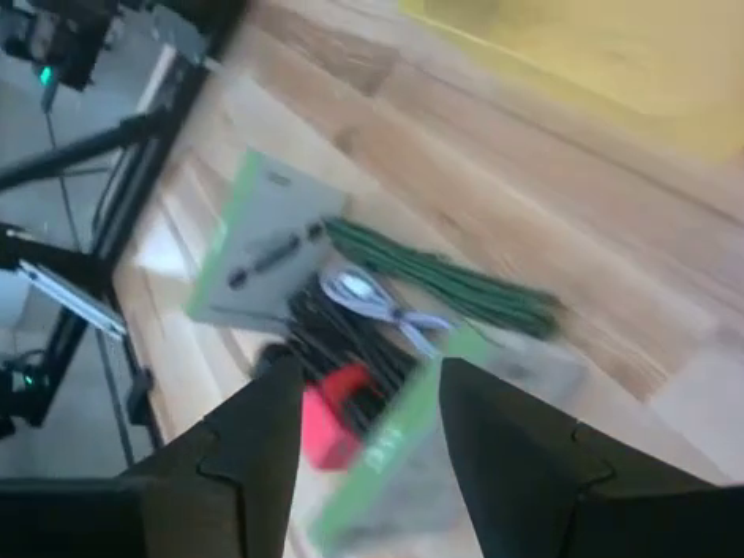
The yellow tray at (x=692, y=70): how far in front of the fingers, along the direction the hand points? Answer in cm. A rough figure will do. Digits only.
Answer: 15
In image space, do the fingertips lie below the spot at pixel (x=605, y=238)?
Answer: yes
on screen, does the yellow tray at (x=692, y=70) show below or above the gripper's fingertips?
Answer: above
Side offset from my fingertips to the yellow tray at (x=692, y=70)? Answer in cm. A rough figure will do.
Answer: 15 to the right
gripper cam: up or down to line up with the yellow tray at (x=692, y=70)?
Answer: up
